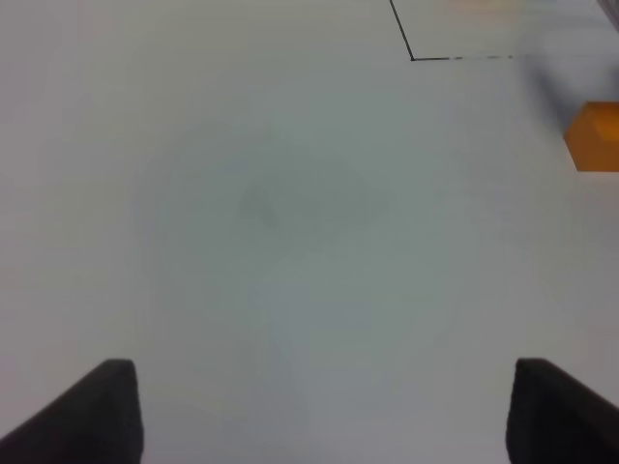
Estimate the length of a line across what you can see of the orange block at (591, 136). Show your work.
Physical size ≈ 5.0 cm
Edges: (591, 102), (591, 170)
Apparent size = 170 − 102 = 68 px
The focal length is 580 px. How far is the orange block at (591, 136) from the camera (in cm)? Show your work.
Distance = focal length × physical size / apparent size = 580 × 5.0 / 68 = 42.6 cm
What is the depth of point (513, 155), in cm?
45.5
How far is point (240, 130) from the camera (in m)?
0.446
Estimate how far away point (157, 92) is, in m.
0.463
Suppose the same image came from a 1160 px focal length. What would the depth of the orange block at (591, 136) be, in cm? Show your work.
Distance = focal length × physical size / apparent size = 1160 × 5.0 / 68 = 85.3 cm
